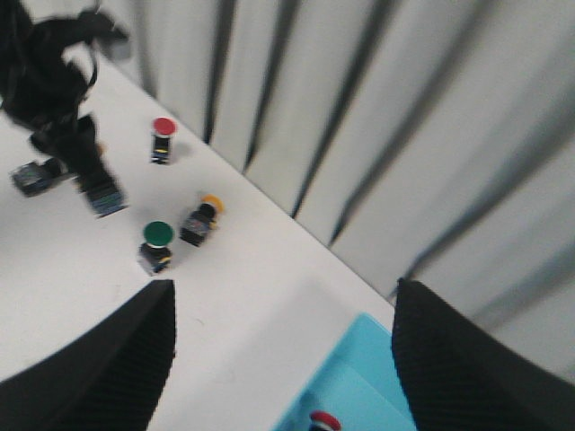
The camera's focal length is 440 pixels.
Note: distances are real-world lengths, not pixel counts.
Between the spot at pixel [68, 153] and the spot at pixel [253, 405], the distance is 365 mm.
When the spot at pixel [367, 303] and the spot at pixel [119, 297] are compared by camera distance, the farther is the spot at pixel [367, 303].
Of the spot at pixel [399, 253] and the spot at pixel [68, 153], the more remote from the camera is the spot at pixel [399, 253].
